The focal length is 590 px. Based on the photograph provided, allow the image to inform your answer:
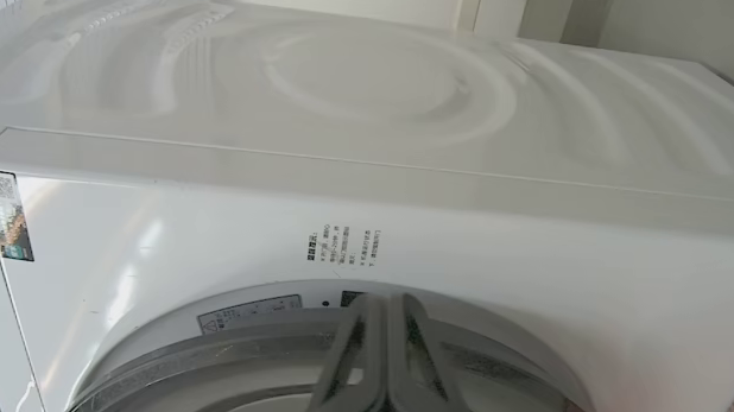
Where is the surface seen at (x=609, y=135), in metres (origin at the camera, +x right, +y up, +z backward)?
(0.218, 0.063, -0.514)

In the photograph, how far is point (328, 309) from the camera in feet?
1.319

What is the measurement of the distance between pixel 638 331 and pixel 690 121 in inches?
9.54

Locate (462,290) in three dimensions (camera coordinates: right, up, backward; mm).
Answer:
(71, -62, -423)

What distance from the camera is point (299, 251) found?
405mm

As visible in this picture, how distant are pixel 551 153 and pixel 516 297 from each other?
12.4cm

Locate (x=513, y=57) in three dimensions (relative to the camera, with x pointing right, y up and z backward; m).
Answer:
(0.172, 0.173, -0.673)

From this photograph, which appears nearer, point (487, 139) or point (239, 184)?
point (239, 184)

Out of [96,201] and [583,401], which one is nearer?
[96,201]

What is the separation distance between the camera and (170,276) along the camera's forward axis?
41.9 centimetres

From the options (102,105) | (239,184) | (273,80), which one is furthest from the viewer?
(273,80)

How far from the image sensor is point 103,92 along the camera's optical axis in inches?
18.55

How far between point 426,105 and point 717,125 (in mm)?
295

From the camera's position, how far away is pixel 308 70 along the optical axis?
1.817 feet

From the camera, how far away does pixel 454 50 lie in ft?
2.177

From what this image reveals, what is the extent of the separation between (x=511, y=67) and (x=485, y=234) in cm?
31.1

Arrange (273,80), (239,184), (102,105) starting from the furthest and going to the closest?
(273,80), (102,105), (239,184)

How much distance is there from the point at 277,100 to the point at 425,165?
0.148m

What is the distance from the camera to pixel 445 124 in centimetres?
49.5

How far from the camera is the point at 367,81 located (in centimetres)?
55.1

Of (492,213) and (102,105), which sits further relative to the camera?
(102,105)

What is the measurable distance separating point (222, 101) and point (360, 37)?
0.236 meters

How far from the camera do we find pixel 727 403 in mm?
492
